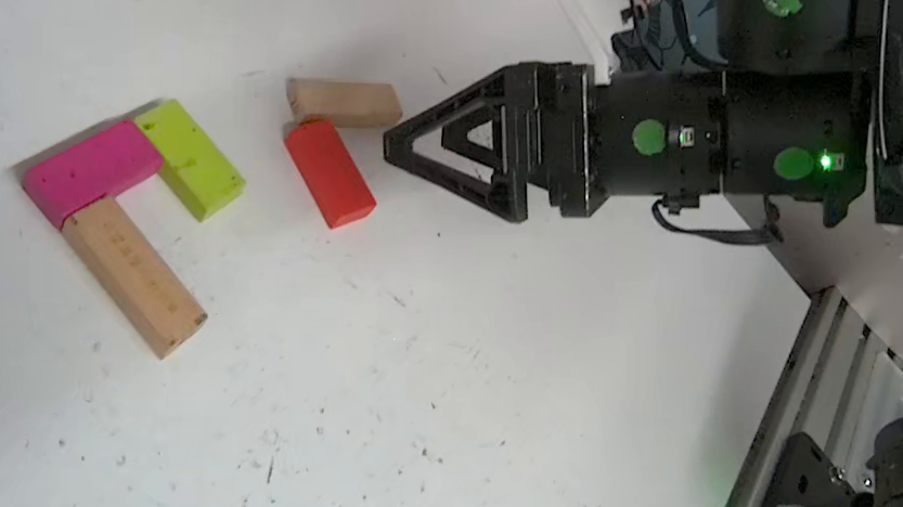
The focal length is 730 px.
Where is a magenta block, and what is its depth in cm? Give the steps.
Pixel: (114, 163)
Edge pixels: (35, 201), (150, 142)
Span in pixels = √((150 − 35)² + (201 − 142)²) = 129 px
Real span ≈ 6.2 cm
Distance from the camera = focal length × real span / span in pixels = 730 × 6.2 / 129 = 35.1 cm
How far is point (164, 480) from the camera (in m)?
0.316
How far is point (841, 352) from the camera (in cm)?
63.9
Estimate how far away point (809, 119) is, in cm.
30.7
